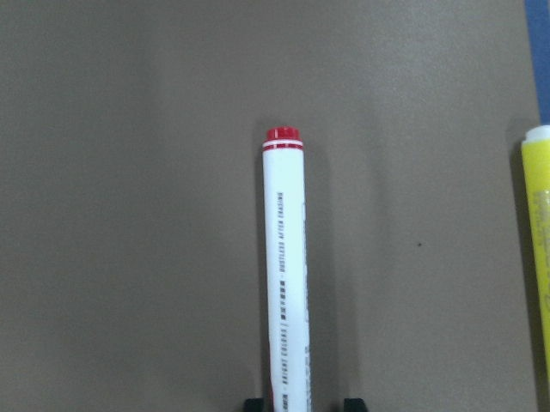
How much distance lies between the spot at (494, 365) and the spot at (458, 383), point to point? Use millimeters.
16
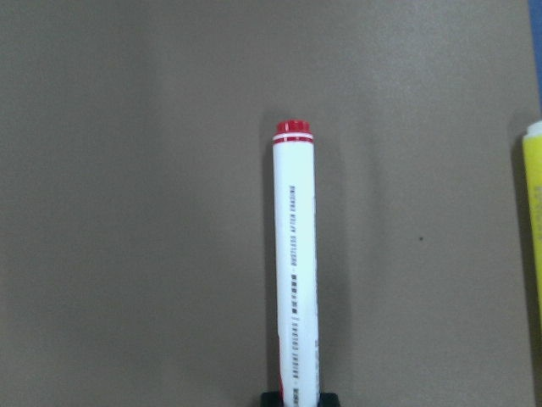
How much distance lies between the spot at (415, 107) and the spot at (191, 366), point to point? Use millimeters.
139
